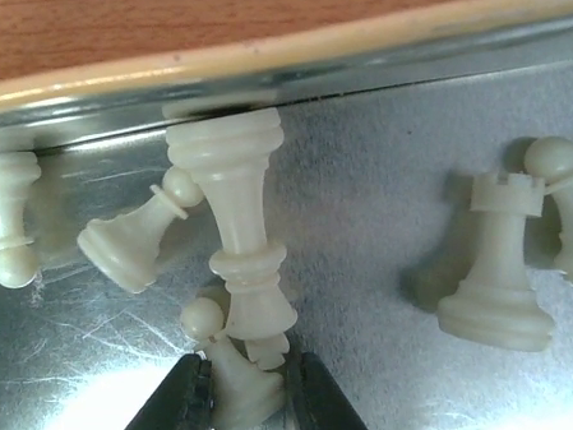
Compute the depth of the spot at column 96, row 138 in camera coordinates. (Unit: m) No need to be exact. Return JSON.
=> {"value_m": 0.09}
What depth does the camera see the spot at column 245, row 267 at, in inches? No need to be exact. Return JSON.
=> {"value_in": 3}
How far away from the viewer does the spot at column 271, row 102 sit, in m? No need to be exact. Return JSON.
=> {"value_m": 0.08}
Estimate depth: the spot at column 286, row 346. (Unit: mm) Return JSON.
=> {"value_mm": 93}
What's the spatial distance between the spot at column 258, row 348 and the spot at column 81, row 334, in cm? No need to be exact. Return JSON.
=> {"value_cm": 4}
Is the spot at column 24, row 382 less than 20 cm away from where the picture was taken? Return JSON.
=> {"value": true}
